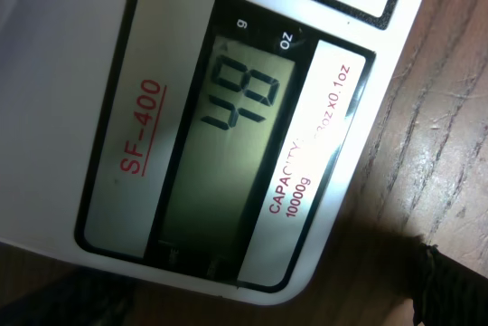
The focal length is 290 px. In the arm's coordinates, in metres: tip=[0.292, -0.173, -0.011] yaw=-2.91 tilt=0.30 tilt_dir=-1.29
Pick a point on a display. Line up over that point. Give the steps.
Display: at (248, 73)
Spot straight below the gripper: (272, 267)
Offset right in the image ≈ -0.006 m
Offset up in the image ≈ 0.058 m
Image right, in the arm's axes = (cos(yaw), sin(yaw)) = (cos(-2.91), sin(-2.91)) = (-0.973, -0.230)
Image up, in the arm's axes = (-sin(yaw), cos(yaw)) = (0.230, -0.973)
Move = offset right × image right + offset up × image up = -0.006 × (-0.973, -0.230) + 0.058 × (0.230, -0.973) = (0.019, -0.055) m
Goal = tip + move = (0.292, -0.173) + (0.019, -0.055) = (0.311, -0.228) m
Length of the move = √(0.019² + (-0.055)²) = 0.058 m
Already lined up (within 0.02 m)? 0.058 ≥ 0.02, so no
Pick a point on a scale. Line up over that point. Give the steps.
Scale: at (182, 110)
Spot straight below the gripper: (272, 267)
Offset right in the image ≈ -0.021 m
Offset up in the image ≈ 0.049 m
Image right, in the arm's axes = (cos(yaw), sin(yaw)) = (cos(-2.91), sin(-2.91)) = (-0.973, -0.230)
Image up, in the arm's axes = (-sin(yaw), cos(yaw)) = (0.230, -0.973)
Move = offset right × image right + offset up × image up = -0.021 × (-0.973, -0.230) + 0.049 × (0.230, -0.973) = (0.032, -0.043) m
Goal = tip + move = (0.292, -0.173) + (0.032, -0.043) = (0.324, -0.216) m
Length of the move = √(0.032² + (-0.043)²) = 0.054 m
Already lined up (within 0.02 m)? 0.054 ≥ 0.02, so no
